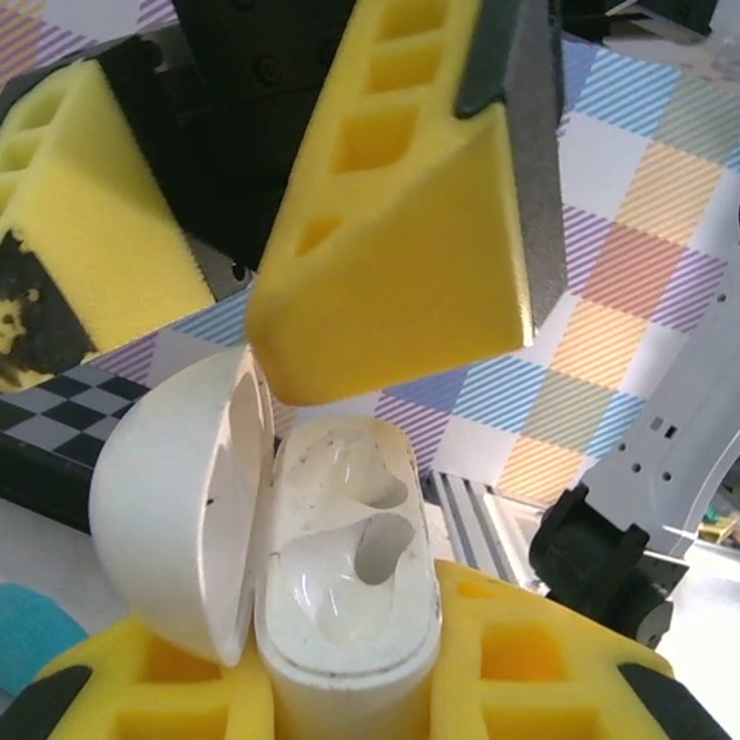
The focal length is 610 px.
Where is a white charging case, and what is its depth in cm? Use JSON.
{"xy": [341, 571], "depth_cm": 6.9}
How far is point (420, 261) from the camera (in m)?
0.068
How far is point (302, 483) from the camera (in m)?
0.079
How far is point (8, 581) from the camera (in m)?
0.326
